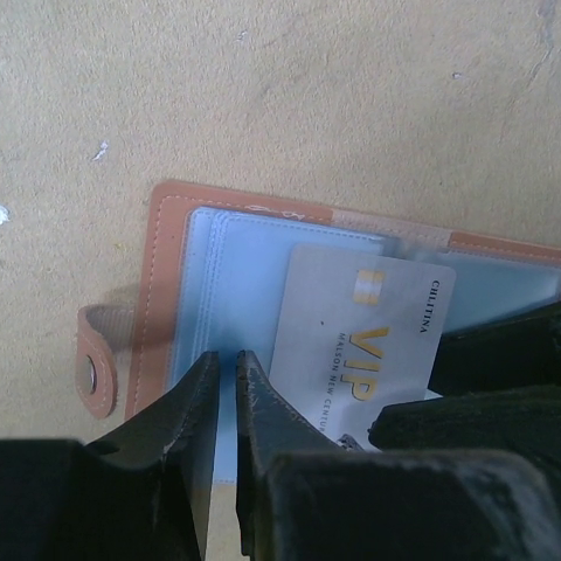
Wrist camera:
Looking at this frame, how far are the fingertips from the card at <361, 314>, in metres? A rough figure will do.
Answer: 0.05
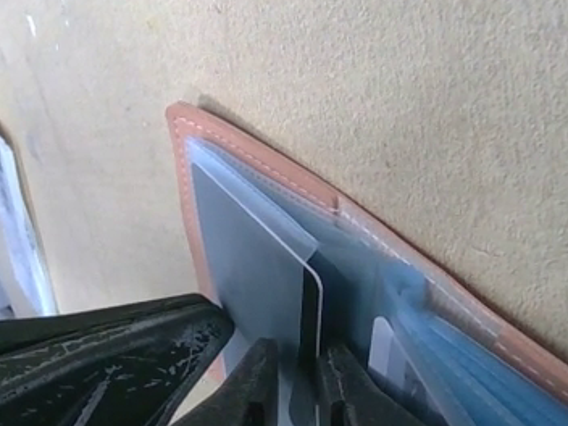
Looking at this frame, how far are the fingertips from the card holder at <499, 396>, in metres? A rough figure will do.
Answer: 0.06
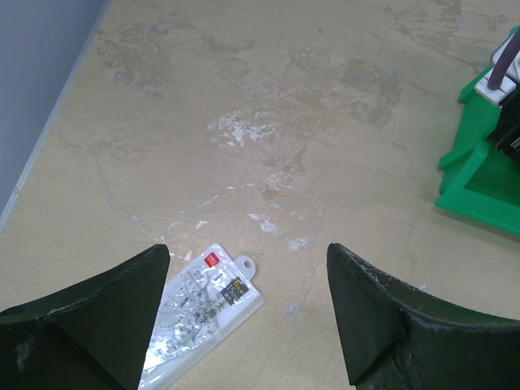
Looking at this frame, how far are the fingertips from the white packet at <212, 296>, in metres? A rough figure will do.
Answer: 0.20
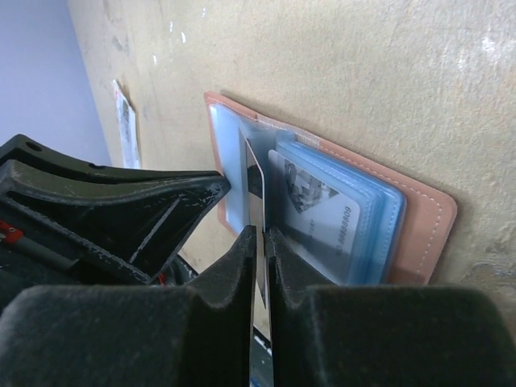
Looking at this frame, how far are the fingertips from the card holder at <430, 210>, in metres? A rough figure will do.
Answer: 0.07
